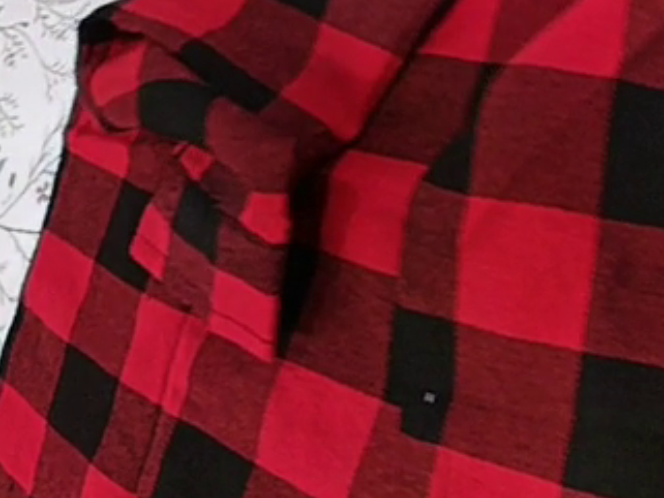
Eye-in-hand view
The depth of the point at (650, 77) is 18 cm.
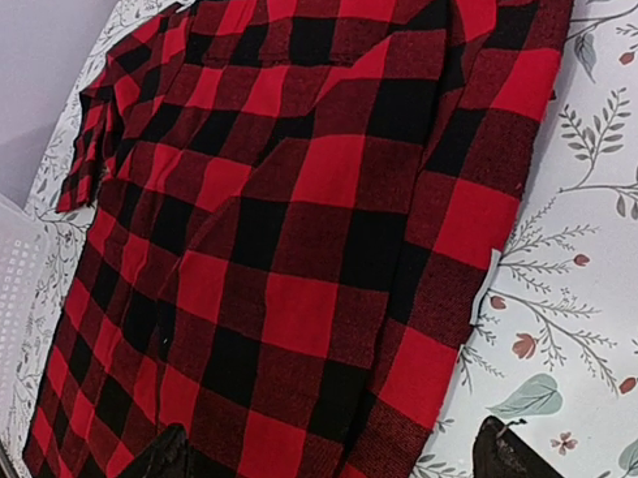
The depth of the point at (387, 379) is 20 cm.
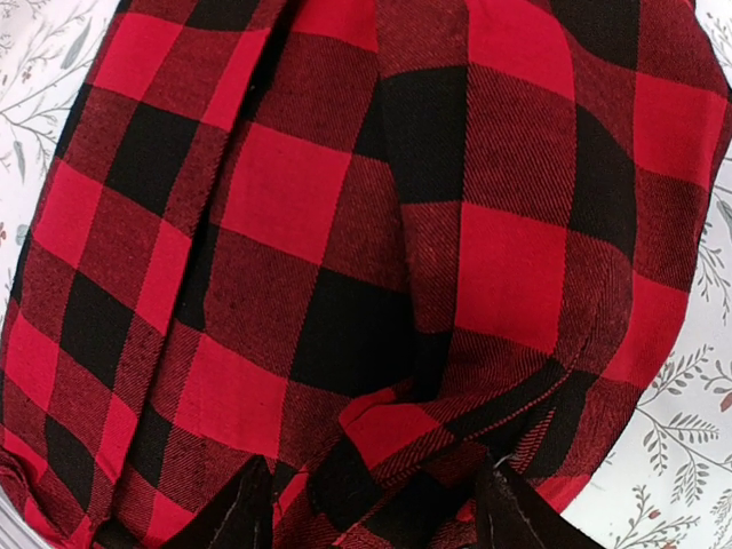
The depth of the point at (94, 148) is 14 cm.
